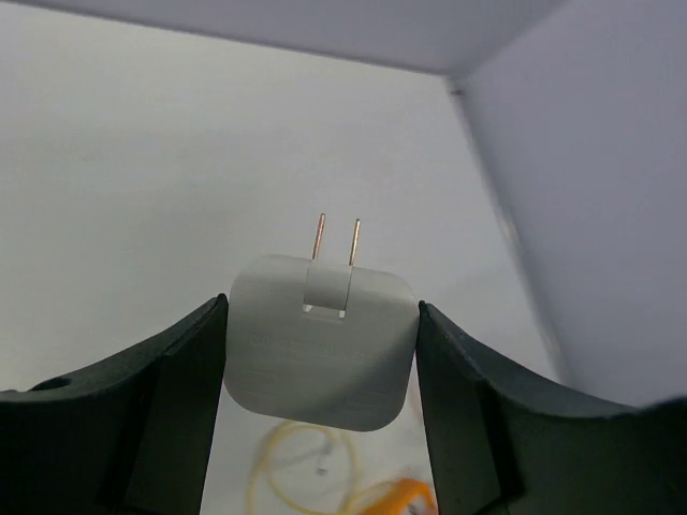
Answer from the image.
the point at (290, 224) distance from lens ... 466 millimetres.
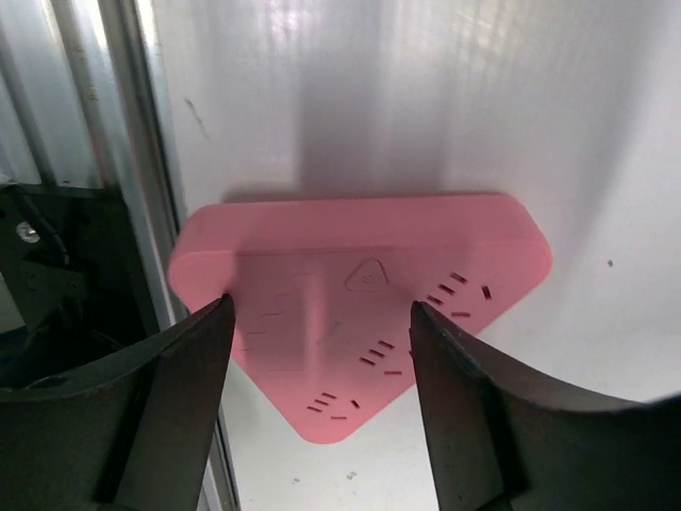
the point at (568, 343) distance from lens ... 200 millimetres.
